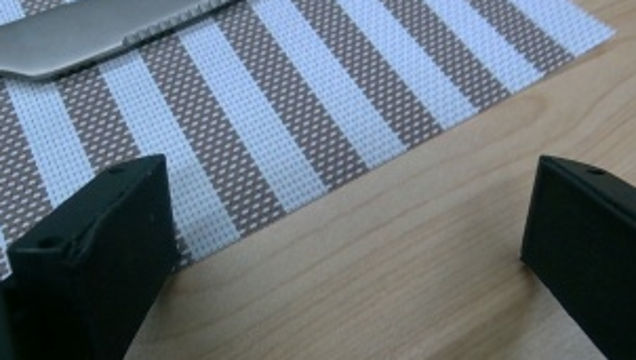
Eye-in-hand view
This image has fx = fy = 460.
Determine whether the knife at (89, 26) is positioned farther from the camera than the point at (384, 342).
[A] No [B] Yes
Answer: [B]
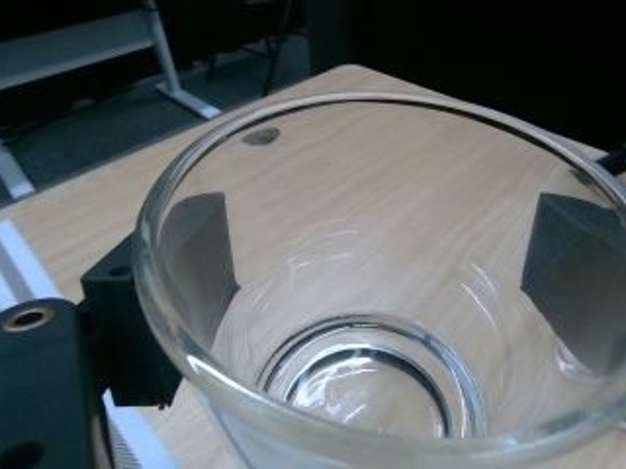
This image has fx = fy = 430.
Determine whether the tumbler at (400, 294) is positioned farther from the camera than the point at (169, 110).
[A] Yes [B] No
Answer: [B]
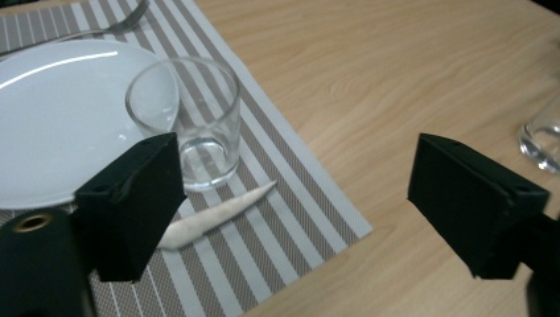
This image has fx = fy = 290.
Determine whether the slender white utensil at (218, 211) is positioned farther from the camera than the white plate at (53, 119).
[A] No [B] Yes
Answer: [A]
